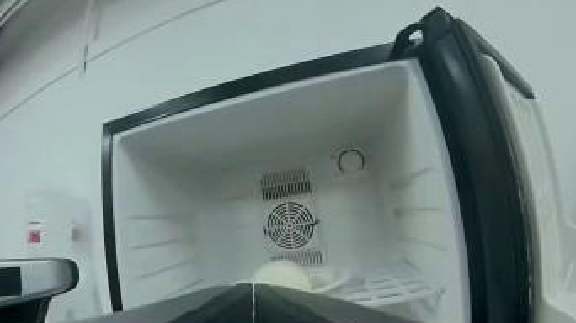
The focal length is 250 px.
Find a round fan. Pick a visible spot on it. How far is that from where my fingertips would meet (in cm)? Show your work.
Where the fingertips would meet: at (240, 276), depth ≈ 10.7 cm
Round fan: at (290, 224), depth ≈ 41.7 cm
Ahead = object depth − fingertip depth = 41.7 − 10.7 = 31.0 cm
Right of the fingertips ≈ 6.6 cm
Down from the fingertips ≈ 6.1 cm
Distance = √(ahead² + right² + down²) = √(31.0² + 6.6² + 6.1²) = 32.3 cm
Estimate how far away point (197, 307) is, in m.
0.083
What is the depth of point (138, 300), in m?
0.284
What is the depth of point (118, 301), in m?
0.265
